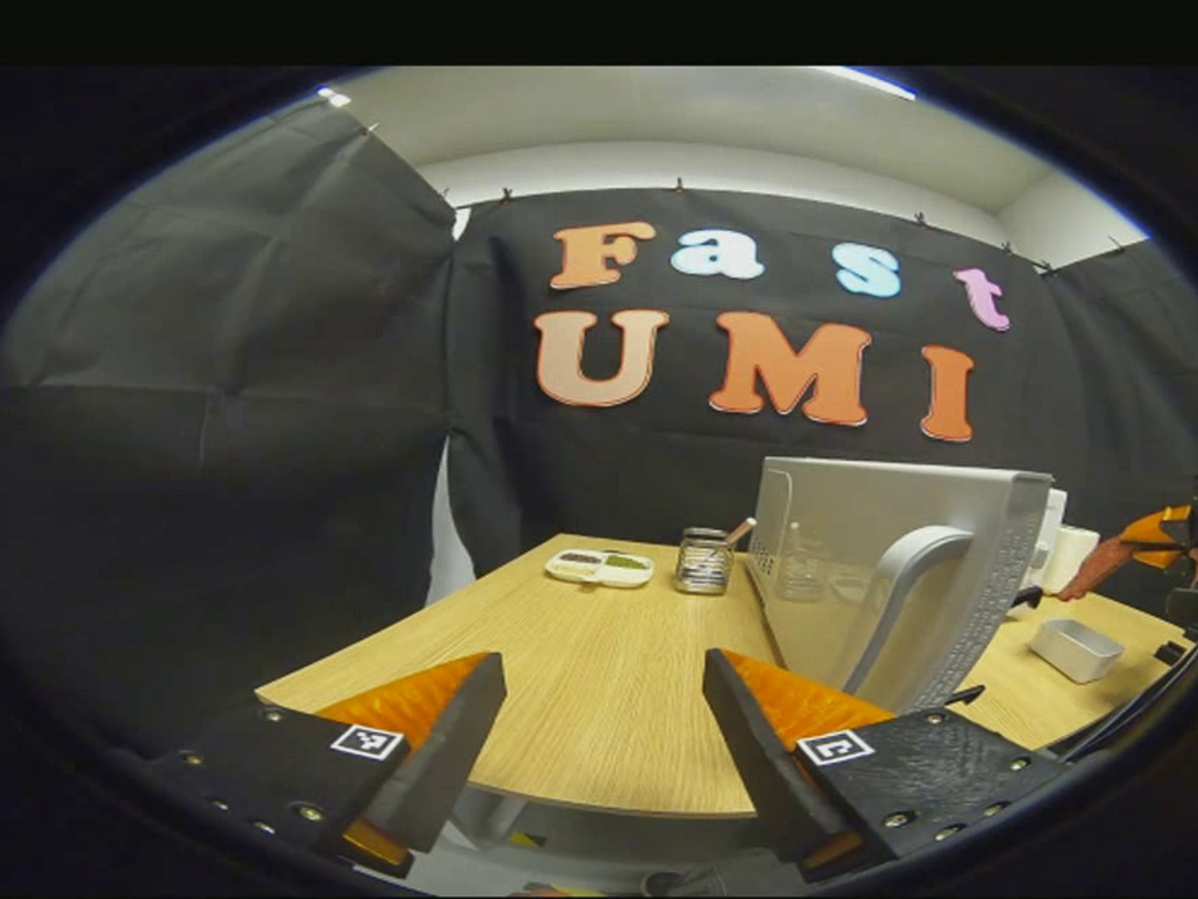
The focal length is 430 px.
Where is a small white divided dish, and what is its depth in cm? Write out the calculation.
Location: (601, 568)
Endpoints: (547, 561), (652, 574)
Apparent size = sqrt((652 - 547)**2 + (574 - 561)**2) = 106 px
Physical size ~ 17.1 cm
Depth = focal length * physical size / apparent size = 430 * 17.1 / 106 = 69.4 cm
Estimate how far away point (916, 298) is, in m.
0.759
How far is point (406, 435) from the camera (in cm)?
96.1
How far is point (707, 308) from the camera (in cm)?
89.3
